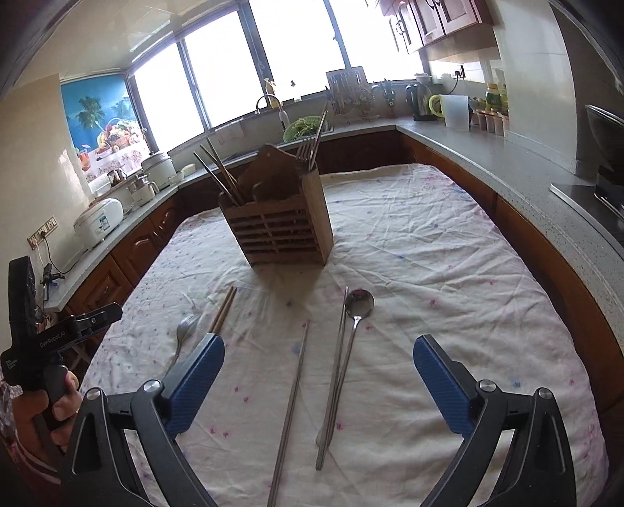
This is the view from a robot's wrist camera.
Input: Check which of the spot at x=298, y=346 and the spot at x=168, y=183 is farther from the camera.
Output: spot at x=168, y=183
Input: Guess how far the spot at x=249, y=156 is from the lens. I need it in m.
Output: 1.26
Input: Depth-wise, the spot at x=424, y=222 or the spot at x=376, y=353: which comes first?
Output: spot at x=376, y=353
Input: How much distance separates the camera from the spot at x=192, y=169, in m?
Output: 1.61
